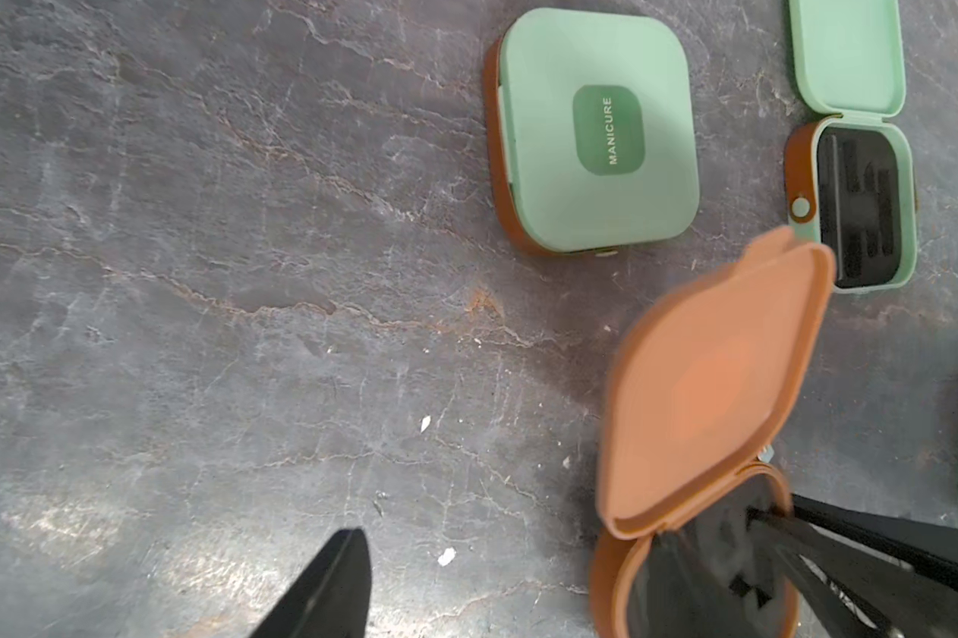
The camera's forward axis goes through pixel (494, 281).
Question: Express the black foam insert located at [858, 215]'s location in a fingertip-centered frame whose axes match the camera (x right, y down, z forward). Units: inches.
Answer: [9.6, -3.5, 10.0]

